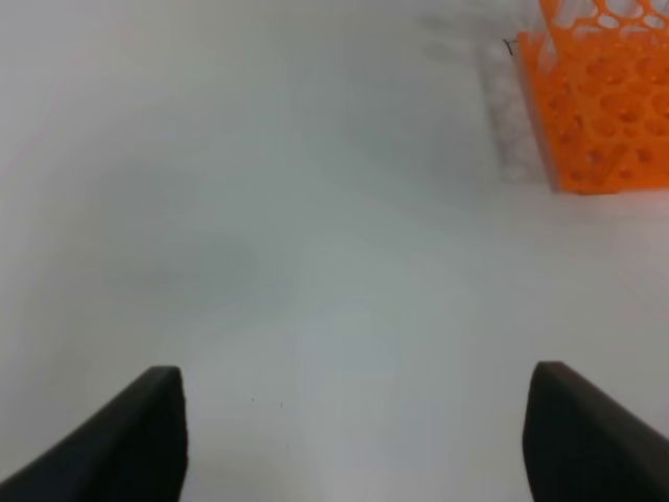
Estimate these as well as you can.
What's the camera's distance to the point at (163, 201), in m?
about 0.433 meters

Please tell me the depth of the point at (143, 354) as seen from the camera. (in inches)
about 14.6 inches

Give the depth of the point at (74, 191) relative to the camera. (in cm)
about 43.6 centimeters

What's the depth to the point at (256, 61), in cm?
about 50.9 centimeters

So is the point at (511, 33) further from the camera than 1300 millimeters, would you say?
no

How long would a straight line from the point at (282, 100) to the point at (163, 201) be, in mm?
about 124 millimeters

